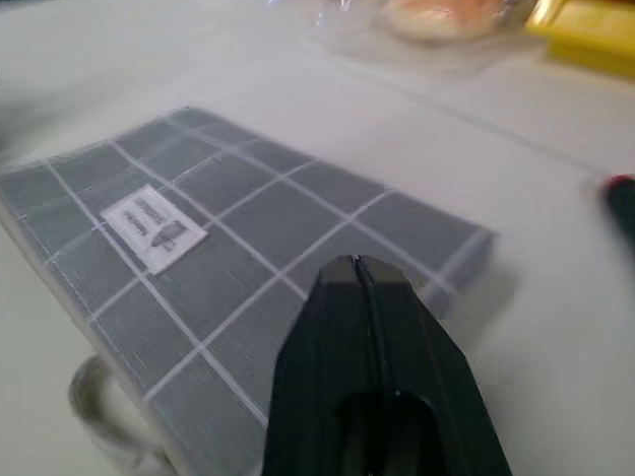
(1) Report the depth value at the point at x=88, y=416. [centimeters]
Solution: I'd estimate 12.4 cm.
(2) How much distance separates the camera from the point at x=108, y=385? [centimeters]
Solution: 12.8 cm or so.
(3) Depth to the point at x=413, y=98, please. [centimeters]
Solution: Around 28.6 cm.
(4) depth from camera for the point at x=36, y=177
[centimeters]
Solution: Close to 20.8 cm.
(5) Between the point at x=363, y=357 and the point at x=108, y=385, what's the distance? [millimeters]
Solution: 105 mm or so.
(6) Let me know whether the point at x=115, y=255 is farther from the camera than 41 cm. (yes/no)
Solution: no
